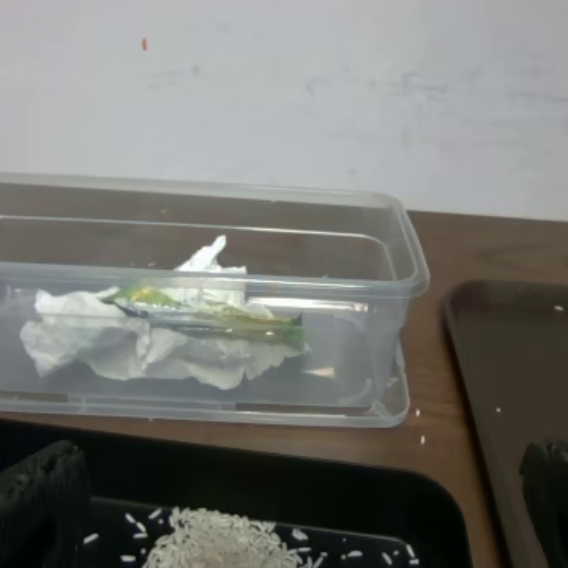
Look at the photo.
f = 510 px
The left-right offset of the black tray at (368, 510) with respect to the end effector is 3.2 centimeters to the right.
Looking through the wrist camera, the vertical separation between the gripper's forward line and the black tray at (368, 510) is 13.7 centimeters down.
